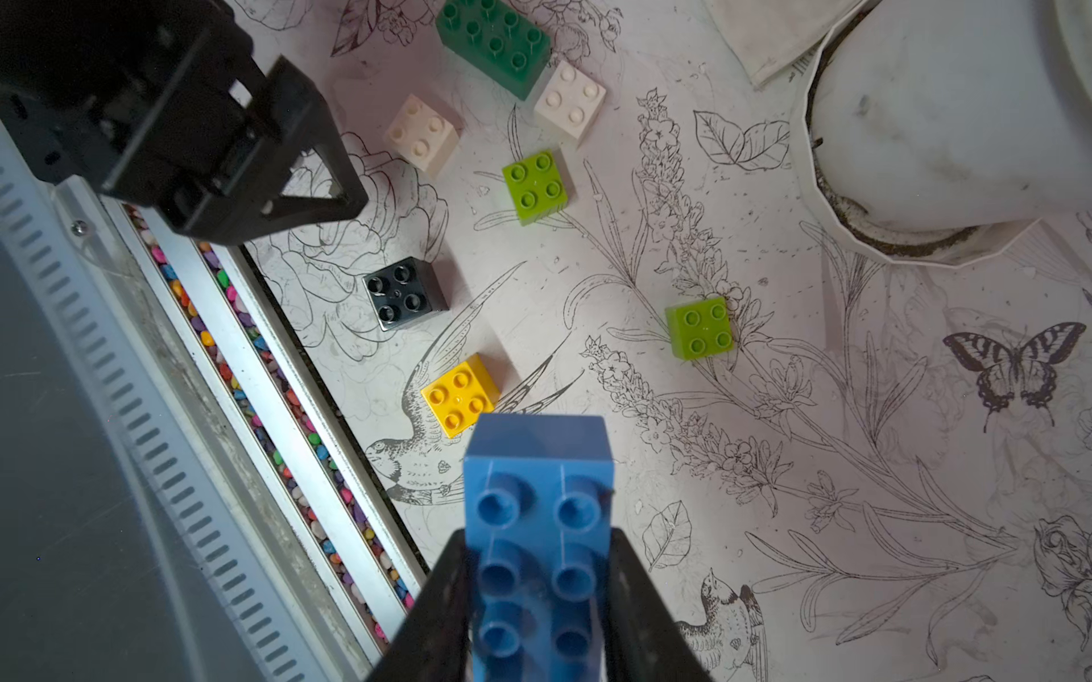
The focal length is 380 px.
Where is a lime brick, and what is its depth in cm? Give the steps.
Location: (699, 325)
Endpoints: (670, 335), (729, 323)
Size in the image = √((729 - 670)² + (335 - 323)²) = 60 px
True size ≈ 3.6 cm
Distance from the camera = focal length × true size / size in the image = 380 × 3.6 / 60 = 22.8 cm
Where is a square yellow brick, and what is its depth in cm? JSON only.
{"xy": [460, 396], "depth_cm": 22.1}
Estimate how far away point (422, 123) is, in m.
0.230
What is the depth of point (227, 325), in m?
0.257
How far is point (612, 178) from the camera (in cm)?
25.0
